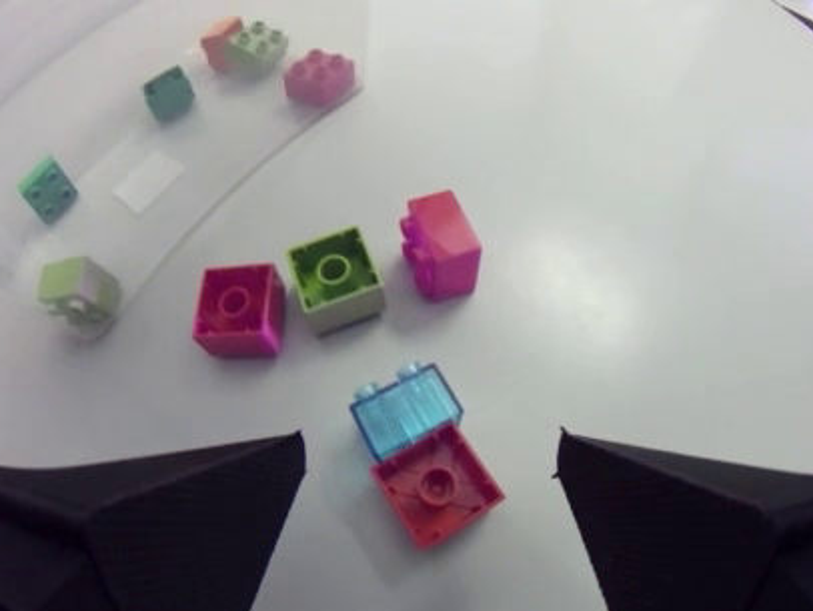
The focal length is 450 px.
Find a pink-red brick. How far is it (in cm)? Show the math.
Location: (439, 245)
Endpoints: (424, 197), (458, 297)
Size in pixels = √((458 − 424)² + (297 − 197)²) = 106 px
Actual size ≈ 4.3 cm
Distance = focal length × actual size ÷ size in pixels = 450 × 4.3 ÷ 106 = 18.3 cm
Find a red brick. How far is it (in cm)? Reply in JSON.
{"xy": [437, 491], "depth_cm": 14.3}
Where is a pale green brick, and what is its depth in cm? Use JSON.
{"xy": [79, 295], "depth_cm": 15.7}
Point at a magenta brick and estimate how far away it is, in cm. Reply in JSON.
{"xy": [237, 311], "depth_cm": 17.4}
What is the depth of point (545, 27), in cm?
30.3
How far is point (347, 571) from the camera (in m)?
0.145
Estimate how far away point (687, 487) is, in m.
0.056
